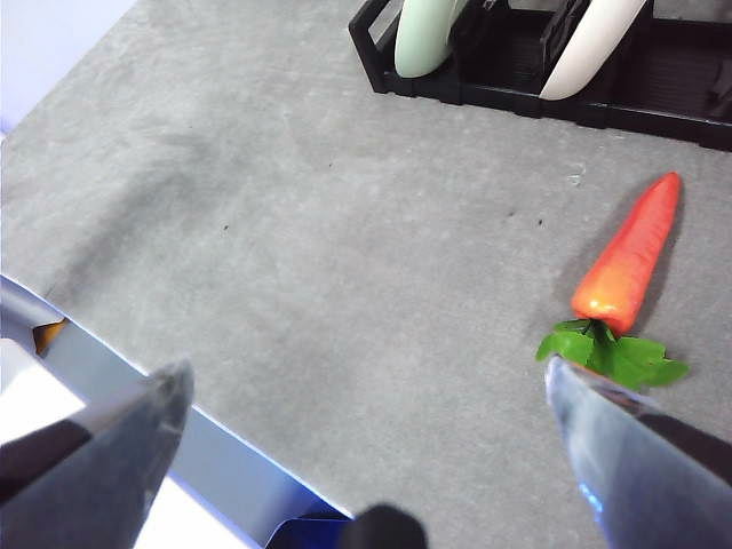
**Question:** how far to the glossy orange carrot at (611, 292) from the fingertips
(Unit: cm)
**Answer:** Roughly 24.1 centimetres.

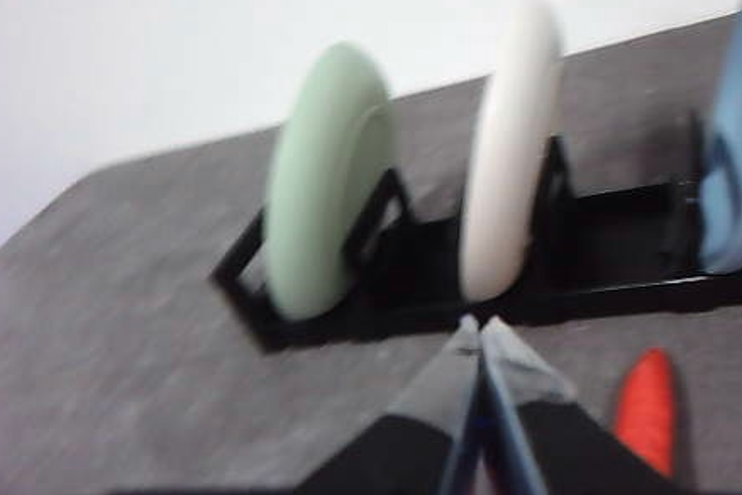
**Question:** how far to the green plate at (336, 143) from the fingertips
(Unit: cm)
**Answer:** Roughly 34.3 centimetres.

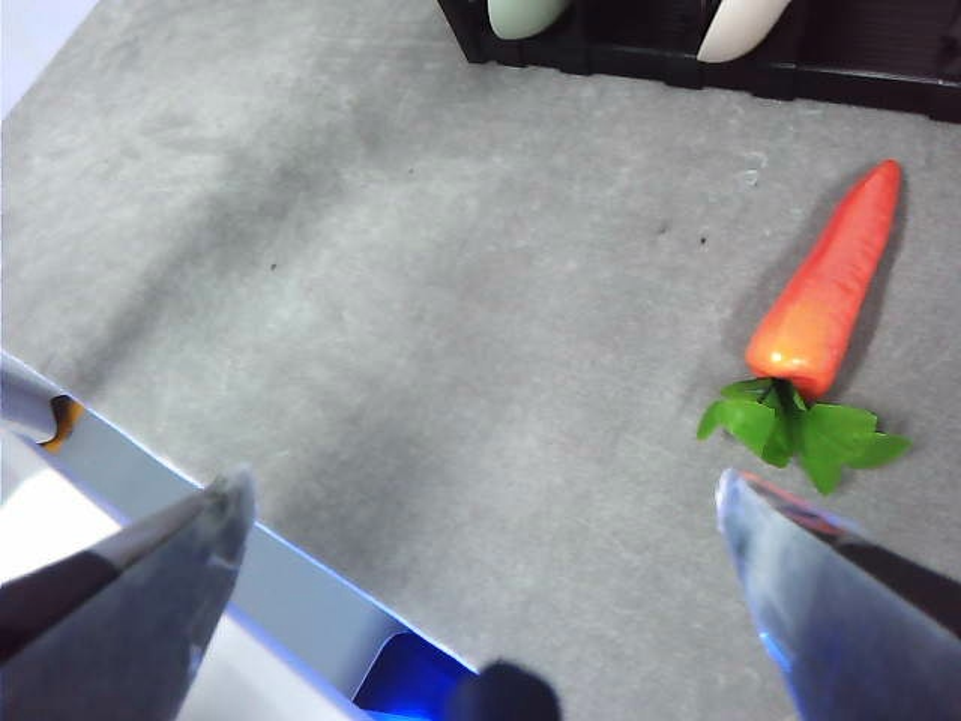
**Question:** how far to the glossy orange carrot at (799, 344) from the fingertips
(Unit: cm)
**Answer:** Roughly 21.6 centimetres.

